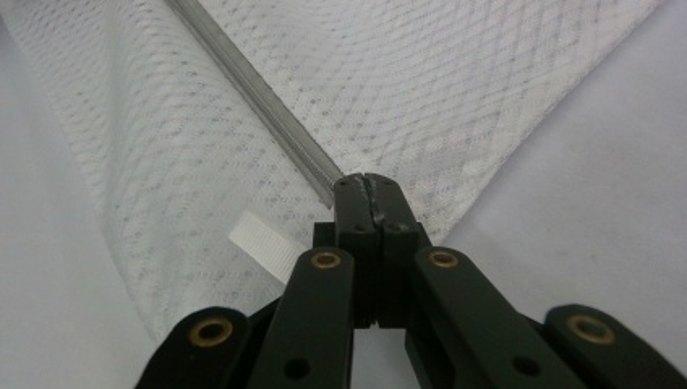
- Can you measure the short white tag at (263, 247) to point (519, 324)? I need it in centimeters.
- A straight line from the short white tag at (263, 247) to point (519, 324) would be 6.4 cm long.
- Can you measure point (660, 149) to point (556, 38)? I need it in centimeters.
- A straight line from point (660, 149) to point (556, 38) would be 5.3 cm long.
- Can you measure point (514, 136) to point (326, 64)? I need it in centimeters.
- A straight line from point (514, 136) to point (326, 64) would be 8.0 cm long.
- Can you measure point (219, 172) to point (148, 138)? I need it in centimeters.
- A straight line from point (219, 172) to point (148, 138) would be 3.9 cm long.
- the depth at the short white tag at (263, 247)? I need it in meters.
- In camera coordinates, the short white tag at (263, 247) has a depth of 0.095 m.
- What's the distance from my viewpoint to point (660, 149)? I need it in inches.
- Point (660, 149) appears at a camera distance of 4.2 in.
